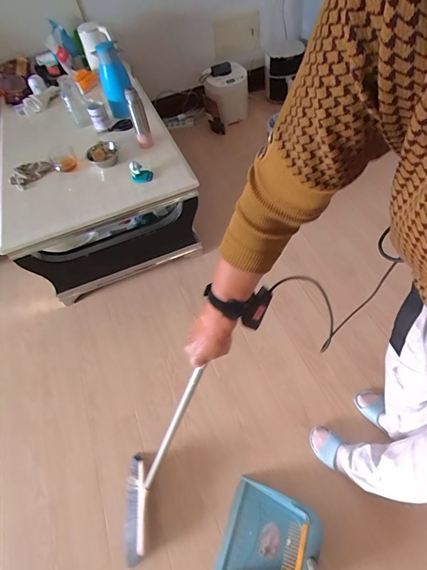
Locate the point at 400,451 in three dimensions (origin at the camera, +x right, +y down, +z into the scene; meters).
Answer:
(0.417, 0.369, 0.738)

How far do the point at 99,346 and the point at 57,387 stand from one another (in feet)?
0.762

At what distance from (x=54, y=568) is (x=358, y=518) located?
0.935 metres

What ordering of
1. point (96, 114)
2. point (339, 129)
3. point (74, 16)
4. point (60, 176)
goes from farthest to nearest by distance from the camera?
point (74, 16)
point (96, 114)
point (60, 176)
point (339, 129)

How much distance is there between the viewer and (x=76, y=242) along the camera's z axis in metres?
1.442

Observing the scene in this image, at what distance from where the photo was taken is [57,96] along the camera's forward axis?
1.827 metres

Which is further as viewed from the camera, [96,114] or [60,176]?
[96,114]

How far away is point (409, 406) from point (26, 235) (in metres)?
1.336

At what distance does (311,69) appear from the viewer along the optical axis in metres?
0.255

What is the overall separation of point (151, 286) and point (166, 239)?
0.246m

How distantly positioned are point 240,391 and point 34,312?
3.355 feet

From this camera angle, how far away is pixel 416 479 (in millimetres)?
647

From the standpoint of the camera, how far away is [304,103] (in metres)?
0.277

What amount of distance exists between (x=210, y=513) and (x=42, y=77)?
219.8 cm

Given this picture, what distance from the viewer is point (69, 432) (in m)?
1.178

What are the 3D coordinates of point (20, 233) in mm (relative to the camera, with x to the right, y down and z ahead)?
(-705, -189, 1212)

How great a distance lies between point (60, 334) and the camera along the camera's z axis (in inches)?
56.07

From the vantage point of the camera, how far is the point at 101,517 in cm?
106.6

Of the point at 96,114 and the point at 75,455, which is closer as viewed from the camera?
the point at 75,455

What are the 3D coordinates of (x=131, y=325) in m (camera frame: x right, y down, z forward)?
(-0.384, 0.190, 1.546)

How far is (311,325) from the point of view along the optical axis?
132.9cm

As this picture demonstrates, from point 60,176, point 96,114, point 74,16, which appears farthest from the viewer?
point 74,16

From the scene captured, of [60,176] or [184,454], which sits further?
[60,176]
